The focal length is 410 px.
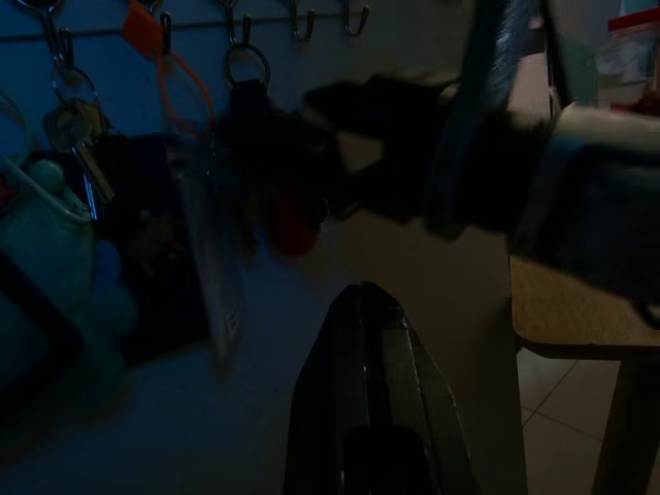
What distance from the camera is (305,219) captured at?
0.802 feet

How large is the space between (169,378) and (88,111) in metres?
0.147

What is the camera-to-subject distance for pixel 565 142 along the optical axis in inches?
4.85

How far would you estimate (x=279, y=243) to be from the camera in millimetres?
266

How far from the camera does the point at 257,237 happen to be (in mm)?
261

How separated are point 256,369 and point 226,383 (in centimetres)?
2.1

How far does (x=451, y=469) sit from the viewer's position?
0.203ft

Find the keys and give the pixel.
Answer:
(270,155)

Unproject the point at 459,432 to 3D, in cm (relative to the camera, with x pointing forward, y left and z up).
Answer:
(6.8, -2.1, -3.0)

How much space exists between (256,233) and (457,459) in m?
0.212

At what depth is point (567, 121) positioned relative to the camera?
127 millimetres

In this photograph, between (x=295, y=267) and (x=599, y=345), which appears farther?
(x=599, y=345)

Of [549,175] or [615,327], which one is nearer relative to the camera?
[549,175]

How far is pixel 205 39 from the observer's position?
23.7 cm

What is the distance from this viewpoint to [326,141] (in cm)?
19.8

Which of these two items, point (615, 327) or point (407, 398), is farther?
point (615, 327)

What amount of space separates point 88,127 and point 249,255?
11.0cm

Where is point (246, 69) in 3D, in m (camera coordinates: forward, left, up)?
(0.252, 0.051, 0.111)
